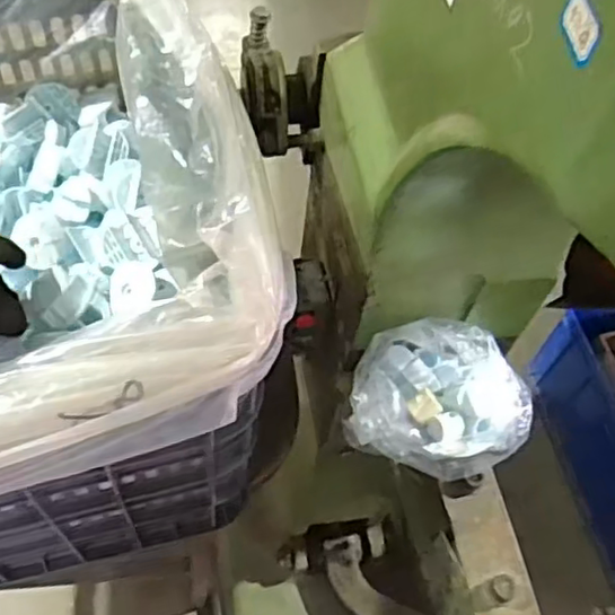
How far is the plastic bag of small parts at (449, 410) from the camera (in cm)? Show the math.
Edges: (348, 399), (532, 399)
Physical span ≈ 14.7 cm
Span in the image = 532 - 348 = 184 px
Focal length ≈ 720 px
Distance = focal length * physical span / span in the image = 720 * 14.7 / 184 = 57.5 cm
